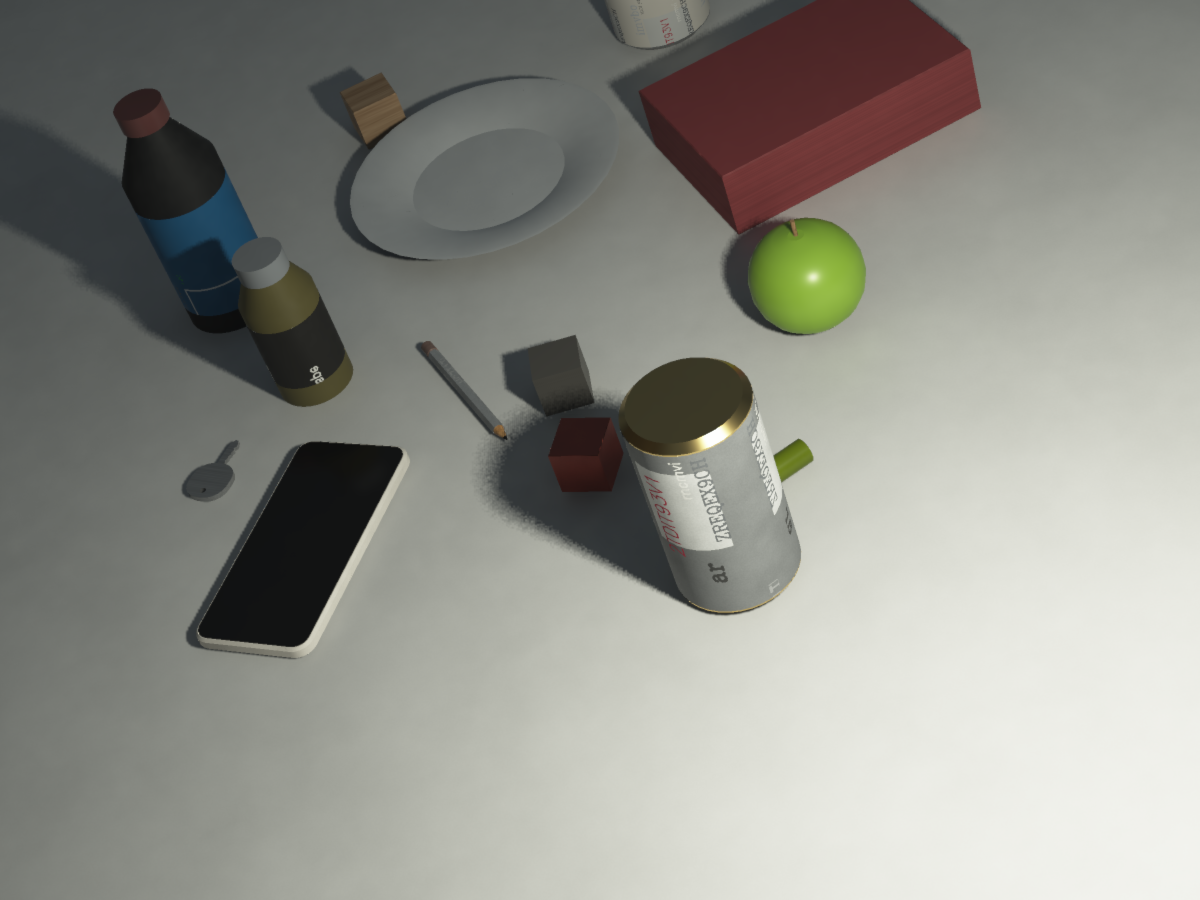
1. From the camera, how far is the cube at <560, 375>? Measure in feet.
4.2 feet.
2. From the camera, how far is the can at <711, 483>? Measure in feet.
3.6 feet.
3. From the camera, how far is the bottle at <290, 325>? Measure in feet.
4.3 feet.
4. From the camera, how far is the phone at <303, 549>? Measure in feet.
4.2 feet.
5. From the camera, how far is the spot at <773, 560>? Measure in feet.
3.8 feet.
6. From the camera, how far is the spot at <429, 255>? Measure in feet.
4.6 feet.
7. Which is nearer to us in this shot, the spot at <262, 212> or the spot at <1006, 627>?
The spot at <1006, 627>.
